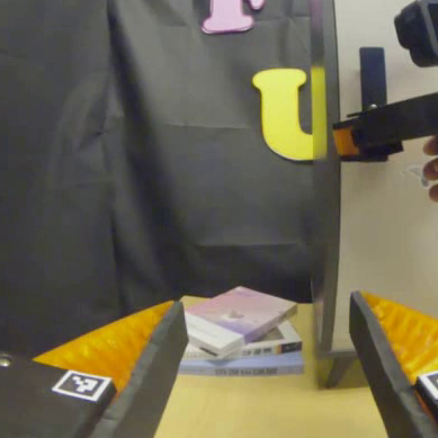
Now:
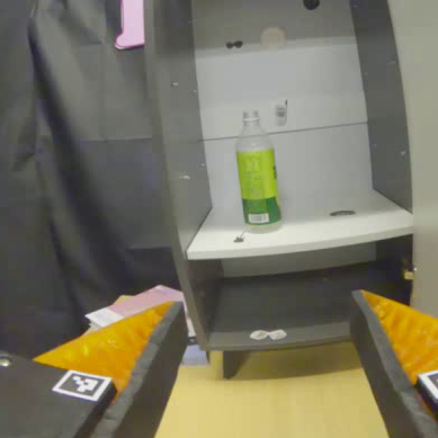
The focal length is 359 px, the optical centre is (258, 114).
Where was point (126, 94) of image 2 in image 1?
[212, 80]
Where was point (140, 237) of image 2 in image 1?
[211, 233]
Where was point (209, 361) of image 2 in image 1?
[304, 370]
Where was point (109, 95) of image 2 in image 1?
[193, 79]
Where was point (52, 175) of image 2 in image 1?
[119, 158]
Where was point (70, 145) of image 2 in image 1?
[144, 129]
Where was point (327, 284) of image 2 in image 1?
hidden
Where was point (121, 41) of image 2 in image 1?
[209, 25]
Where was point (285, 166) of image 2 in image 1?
hidden
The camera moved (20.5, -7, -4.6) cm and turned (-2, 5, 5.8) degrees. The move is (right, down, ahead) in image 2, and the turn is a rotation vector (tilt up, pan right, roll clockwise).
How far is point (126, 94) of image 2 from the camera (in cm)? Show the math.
Same point in image 1: (212, 80)
Lens distortion: too large to triangulate
Depth ~ 124.7 cm
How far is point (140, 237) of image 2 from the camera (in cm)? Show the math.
Same point in image 1: (211, 233)
Lens distortion: too large to triangulate
Depth ~ 113.8 cm
